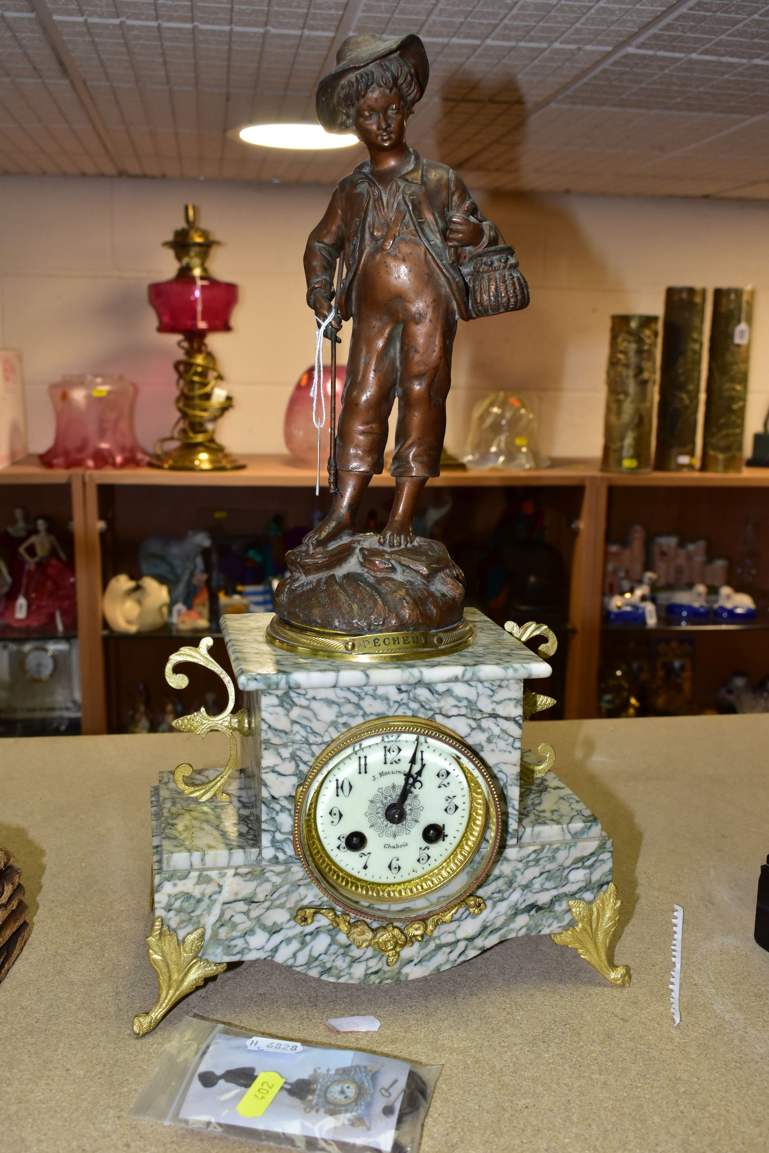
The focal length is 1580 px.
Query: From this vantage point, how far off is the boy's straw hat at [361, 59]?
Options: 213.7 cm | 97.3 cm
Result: 97.3 cm
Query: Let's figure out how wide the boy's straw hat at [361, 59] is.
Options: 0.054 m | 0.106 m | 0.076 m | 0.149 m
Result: 0.076 m
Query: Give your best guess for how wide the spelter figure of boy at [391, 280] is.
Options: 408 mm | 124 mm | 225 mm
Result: 124 mm
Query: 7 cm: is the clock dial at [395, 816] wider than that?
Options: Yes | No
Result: Yes
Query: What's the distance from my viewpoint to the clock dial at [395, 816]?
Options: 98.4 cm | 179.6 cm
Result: 98.4 cm
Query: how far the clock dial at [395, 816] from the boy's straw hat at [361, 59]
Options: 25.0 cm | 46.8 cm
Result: 46.8 cm
